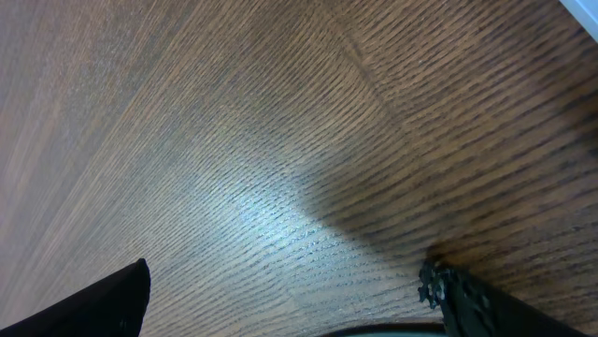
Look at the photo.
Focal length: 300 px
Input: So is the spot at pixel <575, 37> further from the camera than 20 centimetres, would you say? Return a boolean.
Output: False
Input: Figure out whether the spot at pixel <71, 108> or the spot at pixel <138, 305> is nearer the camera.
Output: The spot at pixel <138, 305>
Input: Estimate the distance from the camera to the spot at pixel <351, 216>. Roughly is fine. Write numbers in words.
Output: Eleven centimetres
